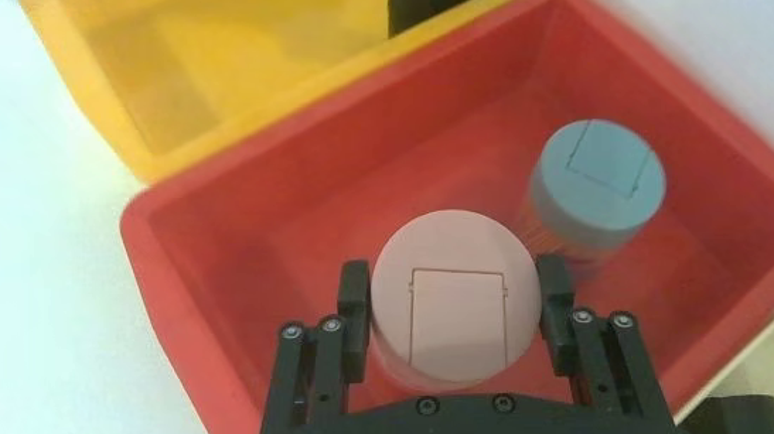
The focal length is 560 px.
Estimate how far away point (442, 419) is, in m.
0.111
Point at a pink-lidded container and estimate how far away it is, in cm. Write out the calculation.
Position in the image: (452, 311)
Edges: (455, 209), (455, 385)
Size in pixels = 385 − 209 = 176 px
True size ≈ 5.1 cm
Depth = focal length × true size ÷ size in pixels = 560 × 5.1 ÷ 176 = 16.2 cm
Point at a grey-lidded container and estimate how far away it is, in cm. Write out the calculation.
Position in the image: (599, 176)
Edges: (546, 141), (644, 225)
Size in pixels = √((644 − 546)² + (225 − 141)²) = 129 px
True size ≈ 4.8 cm
Depth = focal length × true size ÷ size in pixels = 560 × 4.8 ÷ 129 = 20.8 cm
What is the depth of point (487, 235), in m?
0.168
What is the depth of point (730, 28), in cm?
25.4
